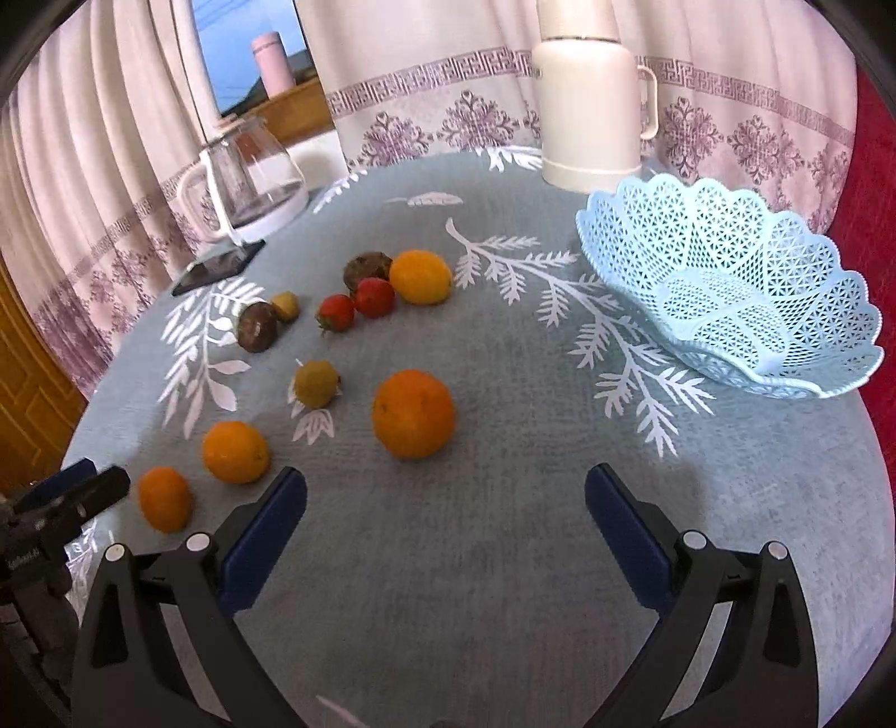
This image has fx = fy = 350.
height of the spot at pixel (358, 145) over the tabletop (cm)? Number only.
6.6
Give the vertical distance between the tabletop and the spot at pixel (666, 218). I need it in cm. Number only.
3.1
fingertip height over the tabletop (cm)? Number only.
2.2
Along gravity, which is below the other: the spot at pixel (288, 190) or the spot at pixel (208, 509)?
spot at pixel (208, 509)
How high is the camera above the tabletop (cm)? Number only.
14.0
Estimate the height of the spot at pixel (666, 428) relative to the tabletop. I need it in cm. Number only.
0.0
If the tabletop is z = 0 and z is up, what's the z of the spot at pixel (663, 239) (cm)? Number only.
1.8
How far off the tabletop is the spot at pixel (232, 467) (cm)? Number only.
1.8
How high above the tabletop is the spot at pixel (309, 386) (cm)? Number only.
1.6
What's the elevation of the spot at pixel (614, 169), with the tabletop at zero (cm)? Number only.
3.1
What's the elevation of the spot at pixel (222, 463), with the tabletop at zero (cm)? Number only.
2.1
